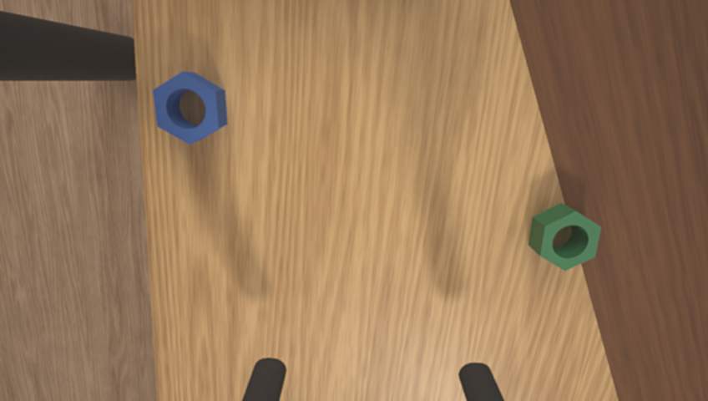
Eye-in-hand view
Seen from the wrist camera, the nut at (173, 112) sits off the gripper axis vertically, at 3.5 inches up.
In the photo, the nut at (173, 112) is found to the left of the gripper.
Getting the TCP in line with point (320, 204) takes 0.7 inches to the left and 2.2 inches up.
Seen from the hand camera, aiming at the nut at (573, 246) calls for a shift up.
